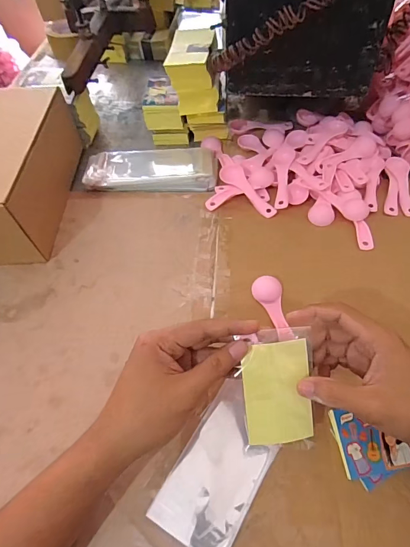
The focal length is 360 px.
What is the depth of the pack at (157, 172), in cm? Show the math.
Edge pixels: (85, 169), (217, 169)
Physical span parallel to the image plane ≈ 20.7 cm
Span in the image = 217 − 85 = 132 px
Distance = focal length × physical span ÷ span in the image = 360 × 20.7 ÷ 132 = 56.5 cm
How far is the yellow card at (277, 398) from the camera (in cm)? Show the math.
Edge pixels: (271, 342), (282, 444)
Physical span parallel to the image plane ≈ 9.1 cm
Span in the image = √((282 − 271)² + (444 − 342)²) = 103 px
Distance = focal length × physical span ÷ span in the image = 360 × 9.1 ÷ 103 = 31.8 cm
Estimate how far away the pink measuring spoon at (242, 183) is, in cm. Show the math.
Edge pixels: (223, 167), (276, 212)
Physical span parallel to the image plane ≈ 10.4 cm
Span in the image = √((276 − 223)² + (212 − 167)²) = 70 px
Distance = focal length × physical span ÷ span in the image = 360 × 10.4 ÷ 70 = 53.5 cm
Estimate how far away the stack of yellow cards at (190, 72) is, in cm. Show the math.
Edge pixels: (187, 30), (191, 115)
Physical span parallel to the image plane ≈ 12.8 cm
Span in the image = √((191 − 187)² + (115 − 30)²) = 85 px
Distance = focal length × physical span ÷ span in the image = 360 × 12.8 ÷ 85 = 54.2 cm
